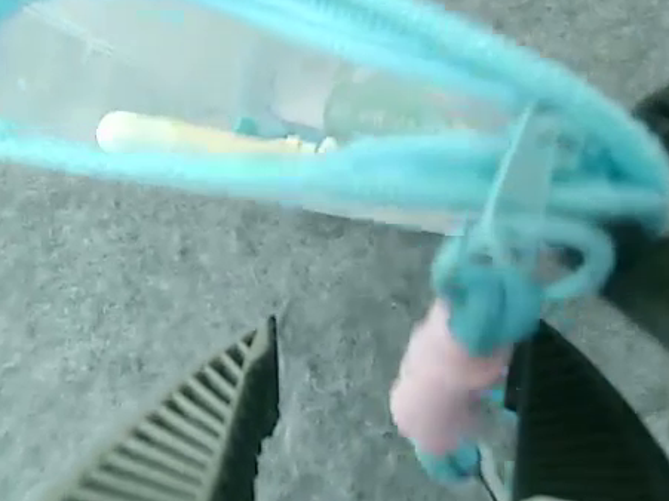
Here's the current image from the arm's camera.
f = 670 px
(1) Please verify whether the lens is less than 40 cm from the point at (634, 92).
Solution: yes
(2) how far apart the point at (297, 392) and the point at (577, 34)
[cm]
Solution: about 17.2 cm
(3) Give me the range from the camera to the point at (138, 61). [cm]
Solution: about 27.2 cm
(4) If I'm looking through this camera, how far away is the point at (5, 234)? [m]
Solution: about 0.246 m
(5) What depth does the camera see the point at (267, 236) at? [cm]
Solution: about 24.3 cm
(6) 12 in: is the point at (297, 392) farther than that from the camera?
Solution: no
